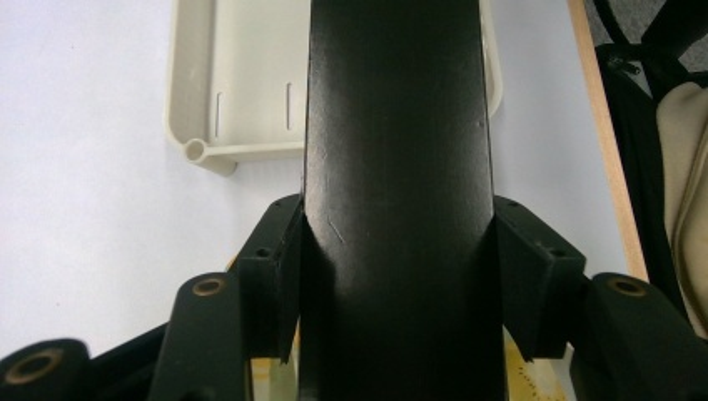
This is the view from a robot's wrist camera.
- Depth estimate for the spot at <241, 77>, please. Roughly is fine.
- ~10 in
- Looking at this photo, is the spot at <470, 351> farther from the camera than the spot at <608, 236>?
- No
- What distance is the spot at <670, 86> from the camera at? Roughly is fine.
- ~15 in
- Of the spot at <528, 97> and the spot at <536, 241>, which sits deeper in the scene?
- The spot at <528, 97>
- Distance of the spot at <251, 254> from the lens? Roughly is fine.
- ~3 in
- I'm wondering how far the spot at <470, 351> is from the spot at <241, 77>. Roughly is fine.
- ~10 in
